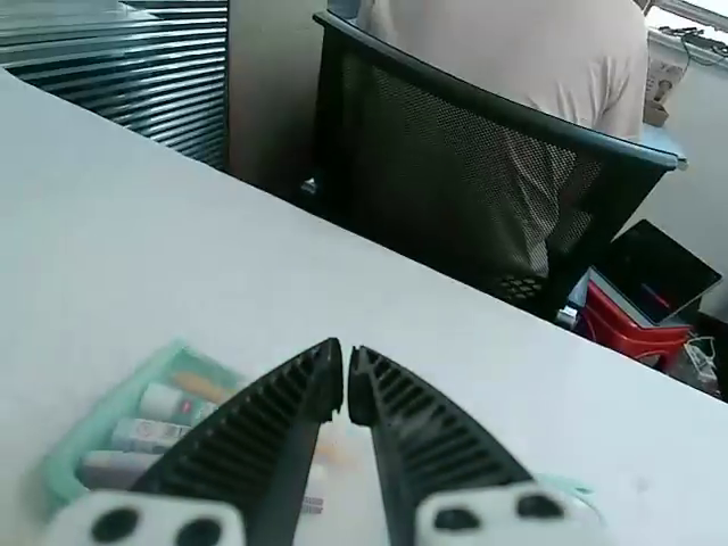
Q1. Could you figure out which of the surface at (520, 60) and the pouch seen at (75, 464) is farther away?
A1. the surface at (520, 60)

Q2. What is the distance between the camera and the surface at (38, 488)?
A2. around 28.9 cm

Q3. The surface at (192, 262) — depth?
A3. around 47.4 cm

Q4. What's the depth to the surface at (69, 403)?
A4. around 33.2 cm

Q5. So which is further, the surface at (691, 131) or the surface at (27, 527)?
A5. the surface at (691, 131)

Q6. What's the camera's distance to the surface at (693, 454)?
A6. around 47.5 cm

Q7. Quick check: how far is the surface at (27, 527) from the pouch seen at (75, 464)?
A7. around 3.8 cm

